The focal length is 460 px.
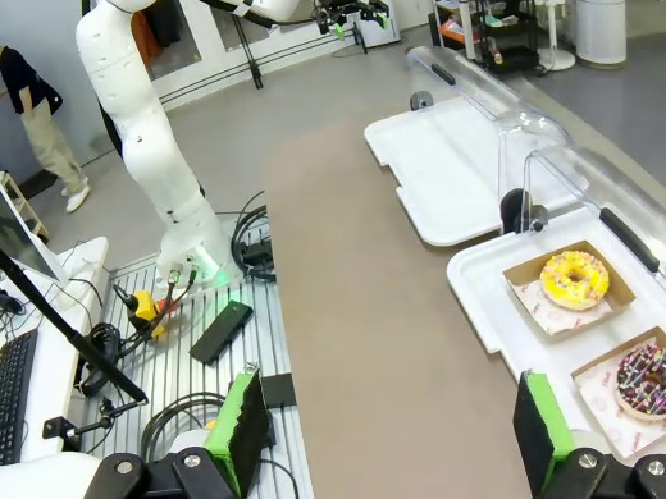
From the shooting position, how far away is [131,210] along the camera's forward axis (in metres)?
2.958

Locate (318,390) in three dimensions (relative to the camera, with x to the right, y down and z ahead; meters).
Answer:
(-0.021, 0.188, 0.598)

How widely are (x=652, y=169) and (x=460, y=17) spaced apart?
1745mm

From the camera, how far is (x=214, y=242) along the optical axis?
3.372 feet

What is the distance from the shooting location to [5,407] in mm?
814

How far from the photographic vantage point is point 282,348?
854 mm

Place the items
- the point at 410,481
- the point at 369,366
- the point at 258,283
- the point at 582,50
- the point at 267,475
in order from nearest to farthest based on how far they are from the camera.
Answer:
the point at 410,481, the point at 369,366, the point at 267,475, the point at 258,283, the point at 582,50

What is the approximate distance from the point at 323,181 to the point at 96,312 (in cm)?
63.7

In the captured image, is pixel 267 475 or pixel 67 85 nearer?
pixel 267 475

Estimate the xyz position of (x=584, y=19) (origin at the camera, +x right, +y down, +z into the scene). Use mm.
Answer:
(1749, -1633, 2644)

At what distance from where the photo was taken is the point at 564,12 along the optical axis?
115.25 inches

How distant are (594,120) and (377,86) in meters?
1.587

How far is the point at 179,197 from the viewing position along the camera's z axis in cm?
92.5

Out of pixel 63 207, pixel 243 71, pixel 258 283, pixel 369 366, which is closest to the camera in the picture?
pixel 369 366

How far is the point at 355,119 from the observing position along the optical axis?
1129mm

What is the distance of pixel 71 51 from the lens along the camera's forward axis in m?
3.409

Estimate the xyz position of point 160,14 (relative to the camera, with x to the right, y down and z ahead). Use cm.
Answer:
(-158.8, -210.7, 362.7)

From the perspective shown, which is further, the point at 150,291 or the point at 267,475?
the point at 150,291

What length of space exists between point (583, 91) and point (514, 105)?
261.1cm

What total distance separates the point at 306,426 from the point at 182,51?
13.722ft

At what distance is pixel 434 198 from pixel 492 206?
106 mm

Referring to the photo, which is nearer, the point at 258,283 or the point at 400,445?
the point at 400,445

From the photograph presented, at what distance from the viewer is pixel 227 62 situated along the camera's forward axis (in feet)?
13.417
